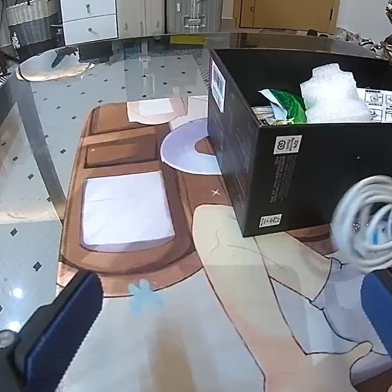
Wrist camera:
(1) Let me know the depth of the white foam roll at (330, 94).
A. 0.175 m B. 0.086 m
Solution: A
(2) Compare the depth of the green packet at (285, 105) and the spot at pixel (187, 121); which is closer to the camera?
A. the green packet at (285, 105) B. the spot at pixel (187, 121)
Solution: A
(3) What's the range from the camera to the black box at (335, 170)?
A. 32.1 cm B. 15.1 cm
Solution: B
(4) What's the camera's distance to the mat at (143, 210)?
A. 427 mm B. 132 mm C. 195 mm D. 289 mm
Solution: C
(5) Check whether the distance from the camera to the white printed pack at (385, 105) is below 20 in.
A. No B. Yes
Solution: B
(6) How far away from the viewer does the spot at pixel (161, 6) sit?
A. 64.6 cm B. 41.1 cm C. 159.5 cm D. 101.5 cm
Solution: C
